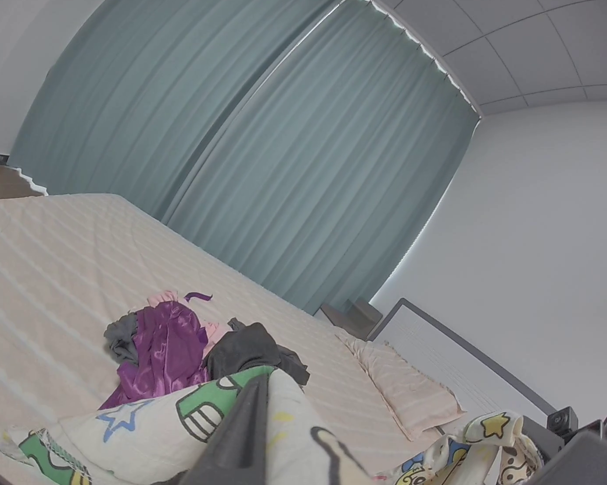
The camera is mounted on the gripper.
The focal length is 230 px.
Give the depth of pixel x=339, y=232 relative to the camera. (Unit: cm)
173

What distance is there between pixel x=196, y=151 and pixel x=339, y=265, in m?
1.33

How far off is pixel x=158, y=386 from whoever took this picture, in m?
0.24

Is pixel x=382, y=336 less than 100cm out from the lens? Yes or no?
no

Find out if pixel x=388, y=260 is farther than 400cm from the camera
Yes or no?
no

